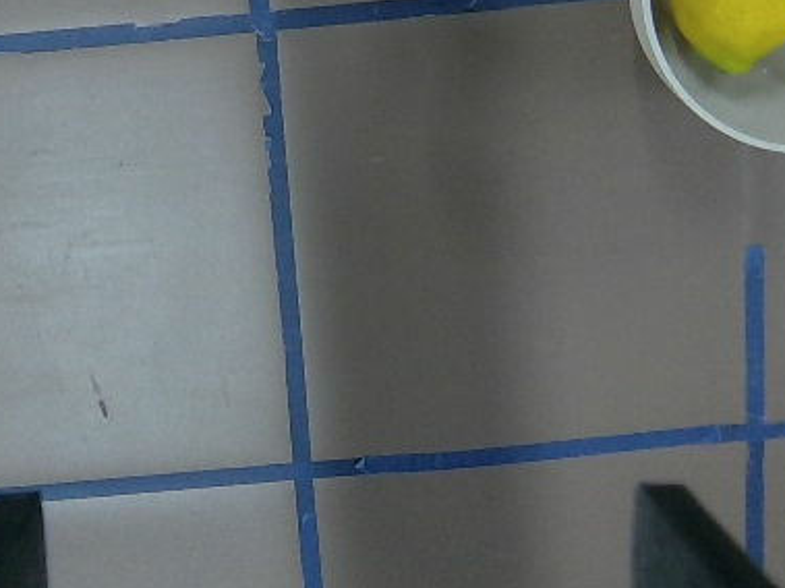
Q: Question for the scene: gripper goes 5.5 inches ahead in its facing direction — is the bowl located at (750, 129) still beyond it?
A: Yes.
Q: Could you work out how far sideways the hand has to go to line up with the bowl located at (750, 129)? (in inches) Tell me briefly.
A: Roughly 8.0 inches right for the bowl located at (750, 129).
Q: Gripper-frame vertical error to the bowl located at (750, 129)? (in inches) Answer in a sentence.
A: In the tool frame, the vertical correction needed to align with the bowl located at (750, 129) is 1.7 inches up.
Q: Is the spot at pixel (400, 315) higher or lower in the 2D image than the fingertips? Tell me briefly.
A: In the 2D image, the spot at pixel (400, 315) appears higher than the fingertips.
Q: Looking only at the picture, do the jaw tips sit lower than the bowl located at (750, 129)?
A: Yes.
